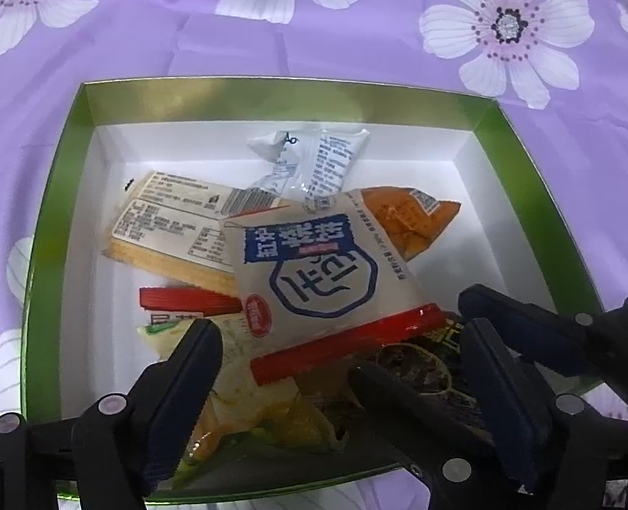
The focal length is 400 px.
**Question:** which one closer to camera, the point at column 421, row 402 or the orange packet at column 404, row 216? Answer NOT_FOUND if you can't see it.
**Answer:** Between the point at column 421, row 402 and the orange packet at column 404, row 216, the one more in the foreground is the point at column 421, row 402.

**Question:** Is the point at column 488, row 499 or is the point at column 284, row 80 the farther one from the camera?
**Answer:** Of the point at column 488, row 499 and the point at column 284, row 80, the one with the larger depth is the point at column 284, row 80.

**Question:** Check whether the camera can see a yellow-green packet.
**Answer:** Yes.

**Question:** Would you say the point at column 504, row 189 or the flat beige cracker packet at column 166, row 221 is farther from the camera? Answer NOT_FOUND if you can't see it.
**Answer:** Between the flat beige cracker packet at column 166, row 221 and the point at column 504, row 189, the one that lies farther from the camera is the point at column 504, row 189.

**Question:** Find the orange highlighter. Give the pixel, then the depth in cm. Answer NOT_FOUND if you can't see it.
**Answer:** NOT_FOUND

